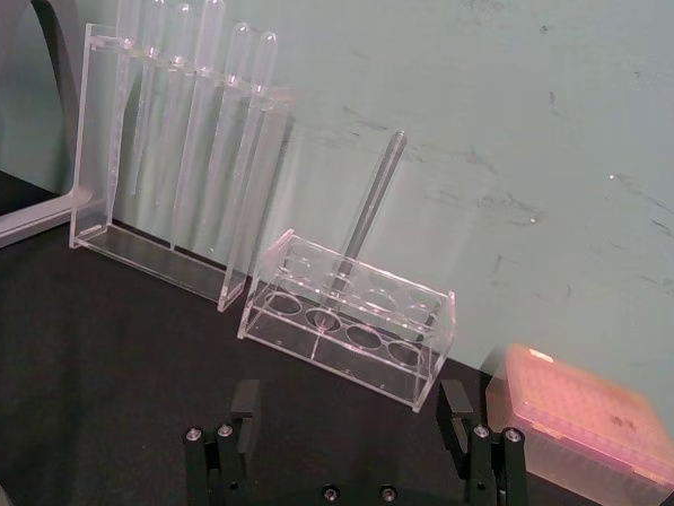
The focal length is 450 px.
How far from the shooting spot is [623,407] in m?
0.34

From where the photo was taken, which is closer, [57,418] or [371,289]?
[57,418]

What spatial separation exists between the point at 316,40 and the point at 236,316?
236mm

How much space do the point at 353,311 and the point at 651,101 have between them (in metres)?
0.28

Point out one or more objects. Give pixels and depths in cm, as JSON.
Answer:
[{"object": "low rack", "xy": [350, 320], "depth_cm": 41.0}]

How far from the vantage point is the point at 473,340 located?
1.357 feet

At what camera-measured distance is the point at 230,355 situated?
0.34 metres

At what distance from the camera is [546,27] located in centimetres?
31.3

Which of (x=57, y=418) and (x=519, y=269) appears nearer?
(x=57, y=418)

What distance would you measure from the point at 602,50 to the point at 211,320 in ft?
1.16

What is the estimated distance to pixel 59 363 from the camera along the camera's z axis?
0.28 meters

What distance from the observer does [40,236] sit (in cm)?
38.7

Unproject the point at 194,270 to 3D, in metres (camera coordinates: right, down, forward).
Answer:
(-0.133, 0.016, 0.414)

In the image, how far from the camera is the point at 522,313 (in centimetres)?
39.3

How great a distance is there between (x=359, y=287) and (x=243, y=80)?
201 millimetres

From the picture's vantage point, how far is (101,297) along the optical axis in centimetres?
34.5

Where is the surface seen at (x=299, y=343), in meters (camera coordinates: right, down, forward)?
(-0.031, 0.074, 0.364)

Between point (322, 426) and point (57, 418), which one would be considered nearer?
point (57, 418)
